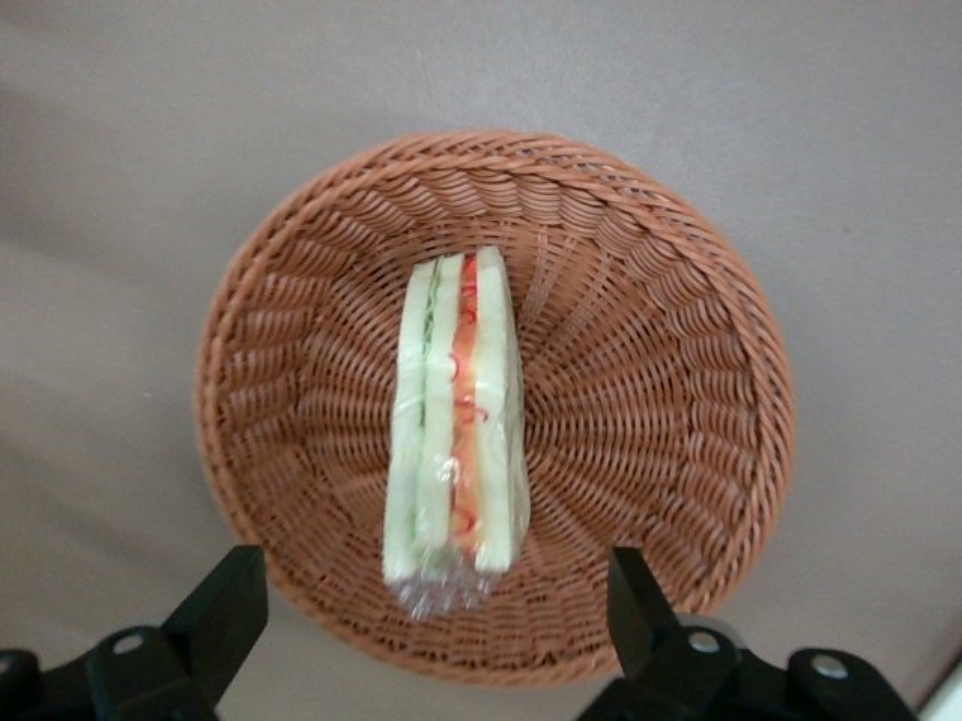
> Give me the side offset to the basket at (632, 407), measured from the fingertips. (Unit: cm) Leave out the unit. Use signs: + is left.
-9.1
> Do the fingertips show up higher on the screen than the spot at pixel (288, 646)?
yes
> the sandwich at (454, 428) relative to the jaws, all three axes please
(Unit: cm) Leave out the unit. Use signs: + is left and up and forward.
(0.0, 1.7, 7.3)
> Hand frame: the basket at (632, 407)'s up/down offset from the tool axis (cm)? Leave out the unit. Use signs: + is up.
0.6
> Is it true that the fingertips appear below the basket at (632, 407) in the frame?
yes
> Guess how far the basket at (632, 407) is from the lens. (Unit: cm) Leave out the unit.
31.1
